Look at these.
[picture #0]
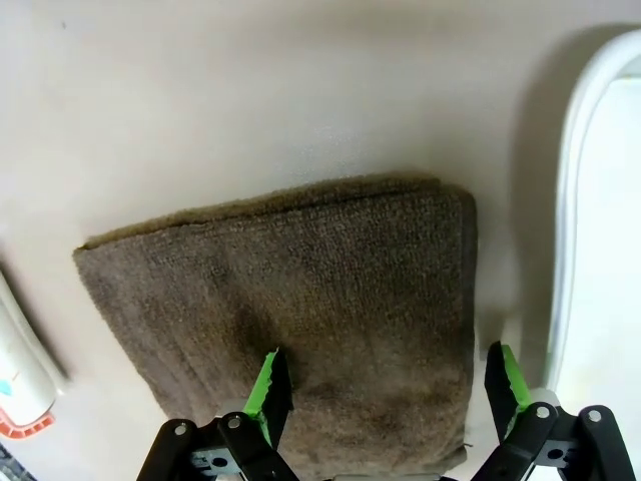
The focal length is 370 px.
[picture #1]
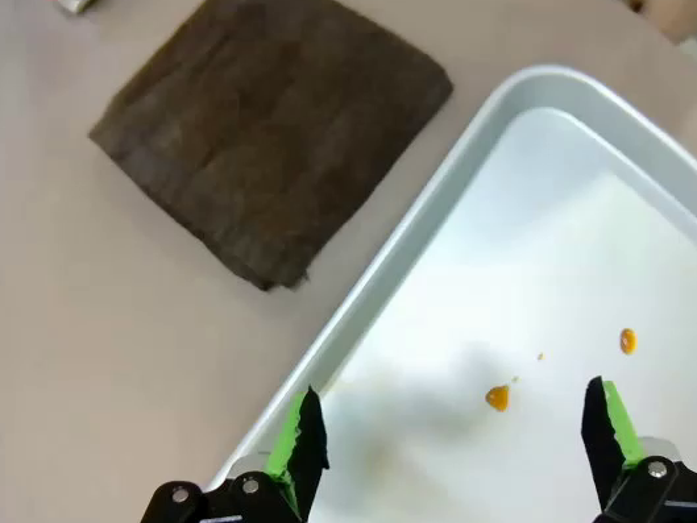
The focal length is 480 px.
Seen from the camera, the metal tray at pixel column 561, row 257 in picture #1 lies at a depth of 248 millimeters.
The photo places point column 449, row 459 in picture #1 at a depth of 234 millimeters.
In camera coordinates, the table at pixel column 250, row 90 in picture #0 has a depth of 112 millimeters.
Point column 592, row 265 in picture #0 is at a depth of 115 millimeters.
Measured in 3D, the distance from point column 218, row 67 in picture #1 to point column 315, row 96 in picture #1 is 63 millimeters.
